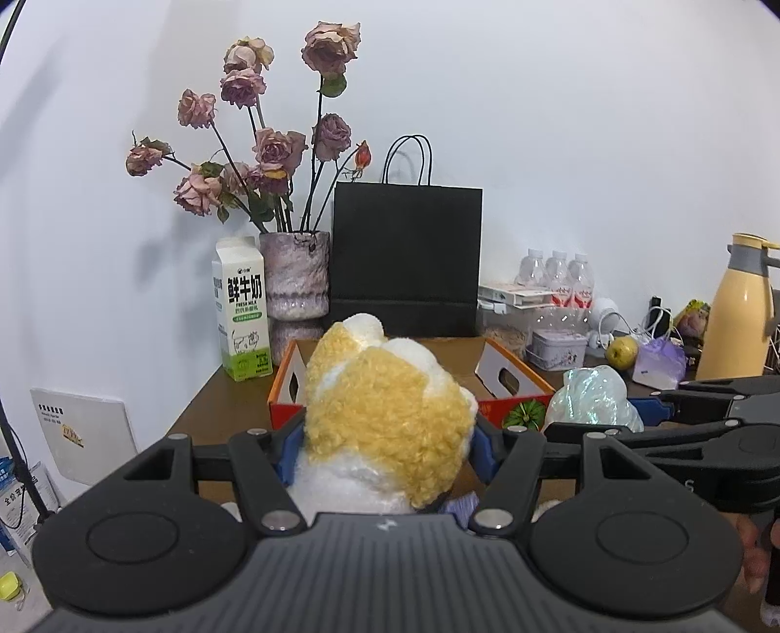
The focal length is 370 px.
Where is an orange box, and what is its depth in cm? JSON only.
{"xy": [491, 372], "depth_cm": 57.4}
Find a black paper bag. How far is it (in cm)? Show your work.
Position in the image: (404, 255)
Opposite edges: (331, 256), (478, 264)
Size in the image = sqrt((478 - 331)**2 + (264 - 256)**2) = 147 px
True size ~ 25.1 cm
Depth = focal length * true size / size in the image = 370 * 25.1 / 147 = 63.2 cm
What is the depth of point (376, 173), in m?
0.668
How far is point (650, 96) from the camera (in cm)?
64.3
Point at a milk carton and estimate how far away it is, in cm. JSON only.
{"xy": [239, 273], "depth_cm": 53.6}
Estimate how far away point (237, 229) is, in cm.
67.2
